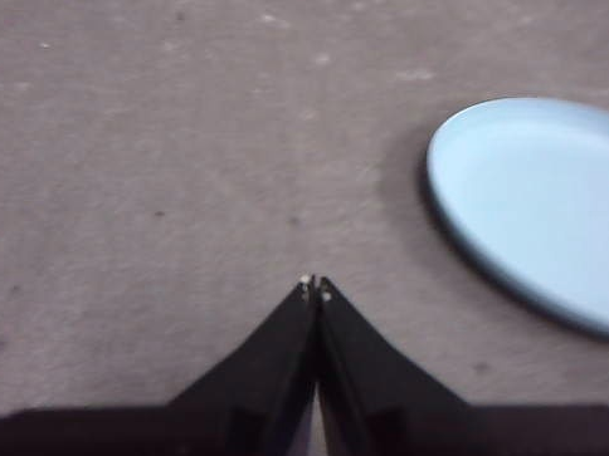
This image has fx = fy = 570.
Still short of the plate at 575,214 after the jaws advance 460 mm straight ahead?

no

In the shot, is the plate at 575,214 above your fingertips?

yes

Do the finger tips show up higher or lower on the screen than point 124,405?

higher

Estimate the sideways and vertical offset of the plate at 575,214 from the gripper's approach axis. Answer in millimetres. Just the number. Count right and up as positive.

[161, -73]

